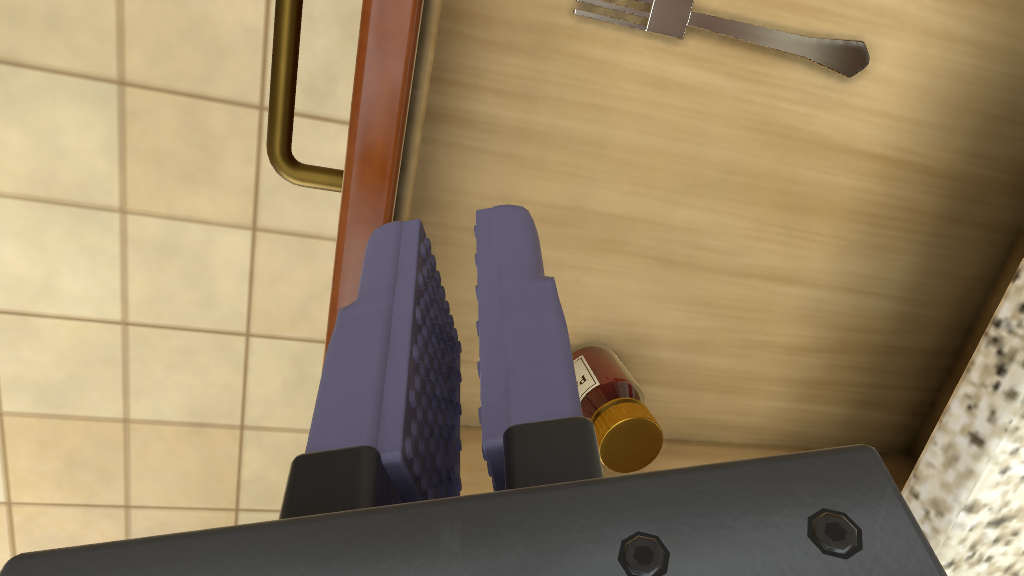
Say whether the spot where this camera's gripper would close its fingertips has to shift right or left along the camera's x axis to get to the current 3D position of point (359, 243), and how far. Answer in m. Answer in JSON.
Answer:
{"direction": "left", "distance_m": 0.049}

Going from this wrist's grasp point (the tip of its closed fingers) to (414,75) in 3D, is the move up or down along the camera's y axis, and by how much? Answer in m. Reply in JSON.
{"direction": "up", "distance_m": 0.082}

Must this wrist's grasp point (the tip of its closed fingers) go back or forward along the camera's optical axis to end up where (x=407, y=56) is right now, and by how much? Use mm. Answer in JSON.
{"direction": "forward", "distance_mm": 86}

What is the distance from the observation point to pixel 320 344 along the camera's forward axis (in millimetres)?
1162

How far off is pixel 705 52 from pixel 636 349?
194 mm

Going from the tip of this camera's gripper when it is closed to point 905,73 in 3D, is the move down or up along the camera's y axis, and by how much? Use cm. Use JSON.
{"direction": "up", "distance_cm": 13.3}

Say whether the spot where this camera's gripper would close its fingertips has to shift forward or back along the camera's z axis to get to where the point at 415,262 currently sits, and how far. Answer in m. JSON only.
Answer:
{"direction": "back", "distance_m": 0.022}

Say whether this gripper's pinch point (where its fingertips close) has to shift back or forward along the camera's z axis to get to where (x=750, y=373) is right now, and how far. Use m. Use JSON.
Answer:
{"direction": "forward", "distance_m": 0.331}

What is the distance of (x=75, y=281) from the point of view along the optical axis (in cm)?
103.9

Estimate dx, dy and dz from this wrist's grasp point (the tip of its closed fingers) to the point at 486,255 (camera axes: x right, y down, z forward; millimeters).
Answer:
(5, -5, -24)

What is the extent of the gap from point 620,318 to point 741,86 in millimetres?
162

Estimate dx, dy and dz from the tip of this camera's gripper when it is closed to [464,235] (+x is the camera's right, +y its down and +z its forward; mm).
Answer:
(-19, -31, 250)

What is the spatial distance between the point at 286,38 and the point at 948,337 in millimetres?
505

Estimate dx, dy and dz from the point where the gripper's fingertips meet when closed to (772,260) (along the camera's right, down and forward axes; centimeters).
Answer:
(18.7, -1.8, 29.7)

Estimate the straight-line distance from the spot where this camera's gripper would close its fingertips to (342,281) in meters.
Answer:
0.126

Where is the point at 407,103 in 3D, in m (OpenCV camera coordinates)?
(-0.037, -0.066, 0.225)

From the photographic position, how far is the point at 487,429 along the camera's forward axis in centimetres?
8.1

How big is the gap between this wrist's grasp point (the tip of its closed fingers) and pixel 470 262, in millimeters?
258

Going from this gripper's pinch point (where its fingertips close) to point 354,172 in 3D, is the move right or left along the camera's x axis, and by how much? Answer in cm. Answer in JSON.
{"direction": "left", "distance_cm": 4.8}

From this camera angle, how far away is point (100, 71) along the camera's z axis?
0.930 m
